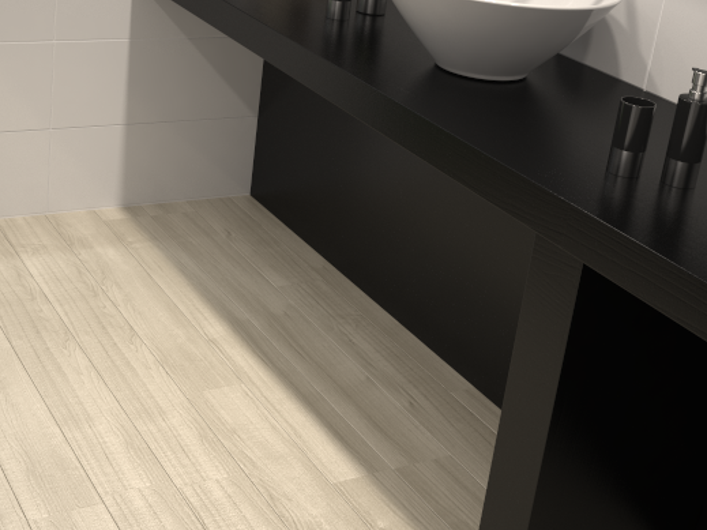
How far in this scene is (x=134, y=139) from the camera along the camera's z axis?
382 centimetres

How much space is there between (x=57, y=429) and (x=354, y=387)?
75 cm

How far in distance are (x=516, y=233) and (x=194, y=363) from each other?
87 cm

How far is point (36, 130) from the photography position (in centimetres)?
364

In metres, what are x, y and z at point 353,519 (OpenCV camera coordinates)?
(0.00, 0.53, 2.58)

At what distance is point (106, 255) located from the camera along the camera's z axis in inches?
140

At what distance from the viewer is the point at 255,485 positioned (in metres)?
2.64

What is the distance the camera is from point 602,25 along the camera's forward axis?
2832mm

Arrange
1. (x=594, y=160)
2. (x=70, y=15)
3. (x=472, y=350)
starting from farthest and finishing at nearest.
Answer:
(x=70, y=15)
(x=472, y=350)
(x=594, y=160)

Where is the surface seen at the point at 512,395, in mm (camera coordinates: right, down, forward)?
(289, 236, 2227)

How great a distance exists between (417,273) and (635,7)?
96 centimetres

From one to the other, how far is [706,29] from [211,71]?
69.8 inches

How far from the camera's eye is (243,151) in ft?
13.3

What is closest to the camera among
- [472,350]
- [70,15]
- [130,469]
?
[130,469]

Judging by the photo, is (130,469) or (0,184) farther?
(0,184)

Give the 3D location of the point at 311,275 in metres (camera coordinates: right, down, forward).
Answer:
(-0.13, 0.03, 3.62)

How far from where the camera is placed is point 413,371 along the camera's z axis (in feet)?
10.4

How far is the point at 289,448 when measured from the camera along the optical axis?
9.12ft

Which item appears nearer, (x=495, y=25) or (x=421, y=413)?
(x=495, y=25)

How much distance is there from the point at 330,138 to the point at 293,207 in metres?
0.34

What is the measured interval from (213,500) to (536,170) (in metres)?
1.00

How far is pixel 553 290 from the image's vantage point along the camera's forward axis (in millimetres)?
2091

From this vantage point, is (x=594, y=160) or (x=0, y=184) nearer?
(x=594, y=160)
